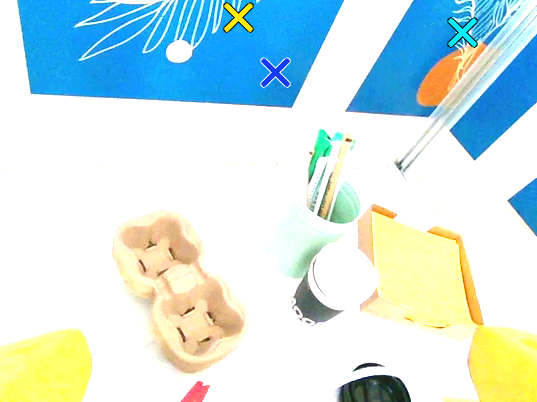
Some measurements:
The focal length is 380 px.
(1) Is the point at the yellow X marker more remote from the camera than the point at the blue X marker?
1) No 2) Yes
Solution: 1) No
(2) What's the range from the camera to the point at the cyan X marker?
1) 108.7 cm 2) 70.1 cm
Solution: 2) 70.1 cm
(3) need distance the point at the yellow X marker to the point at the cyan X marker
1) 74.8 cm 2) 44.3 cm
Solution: 2) 44.3 cm
